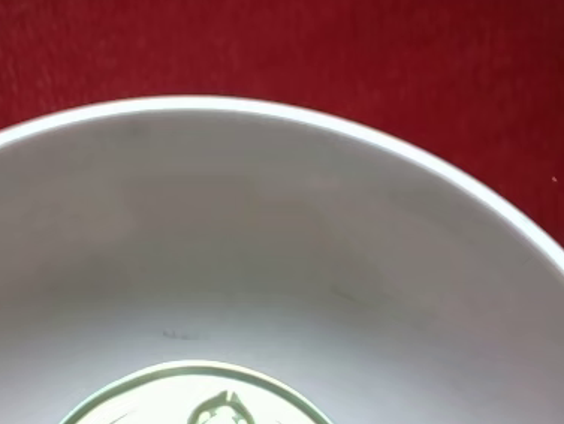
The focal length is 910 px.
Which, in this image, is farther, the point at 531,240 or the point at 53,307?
the point at 53,307

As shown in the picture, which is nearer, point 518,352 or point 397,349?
point 518,352

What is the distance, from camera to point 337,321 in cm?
19.1

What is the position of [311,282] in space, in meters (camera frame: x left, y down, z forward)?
(-0.006, 0.015, 0.190)

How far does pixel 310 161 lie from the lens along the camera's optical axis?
0.555ft

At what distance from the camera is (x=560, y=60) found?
0.257 metres

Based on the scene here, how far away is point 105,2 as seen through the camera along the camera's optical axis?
0.259 meters

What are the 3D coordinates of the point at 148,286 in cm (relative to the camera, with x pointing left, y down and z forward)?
(2.9, 1.6, 19.4)

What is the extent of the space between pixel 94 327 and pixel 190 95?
79mm

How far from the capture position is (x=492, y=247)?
0.159 m

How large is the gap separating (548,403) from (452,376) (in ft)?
0.072

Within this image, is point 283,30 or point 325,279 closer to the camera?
point 325,279

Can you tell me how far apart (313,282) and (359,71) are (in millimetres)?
83

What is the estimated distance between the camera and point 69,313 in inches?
7.50

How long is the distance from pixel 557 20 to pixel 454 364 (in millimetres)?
125

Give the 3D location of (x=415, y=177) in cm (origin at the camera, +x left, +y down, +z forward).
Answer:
(-2.3, -0.6, 16.2)

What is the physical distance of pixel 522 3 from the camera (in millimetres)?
264

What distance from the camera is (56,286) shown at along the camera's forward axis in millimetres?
186

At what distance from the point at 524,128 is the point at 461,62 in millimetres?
25

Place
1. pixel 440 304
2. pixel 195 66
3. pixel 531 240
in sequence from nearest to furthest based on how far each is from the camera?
pixel 531 240, pixel 440 304, pixel 195 66

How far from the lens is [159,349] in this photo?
0.199 m

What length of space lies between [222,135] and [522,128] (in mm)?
107

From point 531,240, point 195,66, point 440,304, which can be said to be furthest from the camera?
point 195,66
